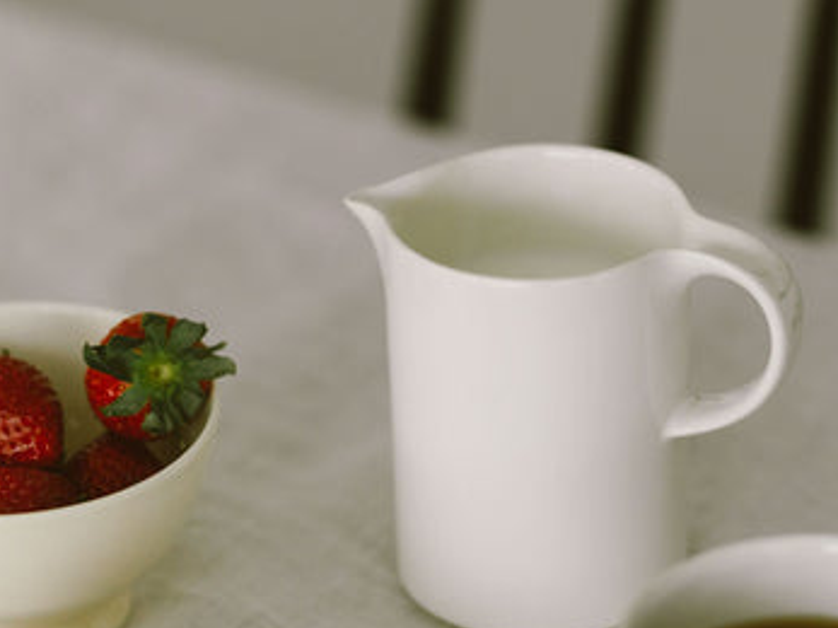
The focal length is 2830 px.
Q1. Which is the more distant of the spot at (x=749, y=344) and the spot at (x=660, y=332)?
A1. The spot at (x=749, y=344).

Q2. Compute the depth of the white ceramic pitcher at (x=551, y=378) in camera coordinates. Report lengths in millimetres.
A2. 676mm.

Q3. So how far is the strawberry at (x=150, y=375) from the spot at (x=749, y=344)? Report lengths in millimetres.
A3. 232mm.

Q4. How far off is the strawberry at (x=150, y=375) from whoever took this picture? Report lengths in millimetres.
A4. 699mm.

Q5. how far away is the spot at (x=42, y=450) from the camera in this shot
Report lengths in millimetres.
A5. 698mm.

